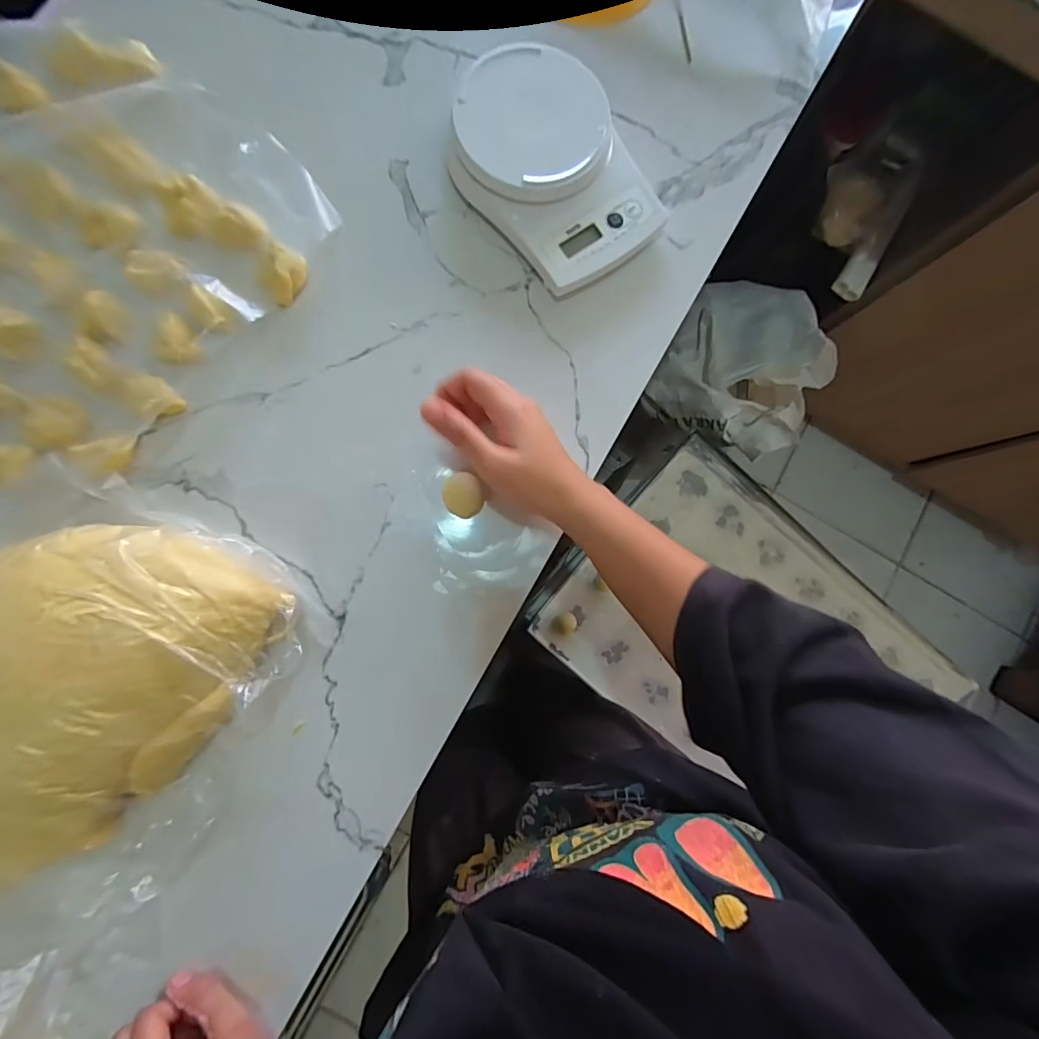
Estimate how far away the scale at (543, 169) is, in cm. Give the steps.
Edge pixels: (487, 52), (603, 277)
True span ≈ 21.2 cm
Span in the image = √((603 − 487)² + (277 − 52)²) = 253 px
Focal length ≈ 470 px
Distance = focal length × true span / span in the image = 470 × 21.2 / 253 = 39.4 cm
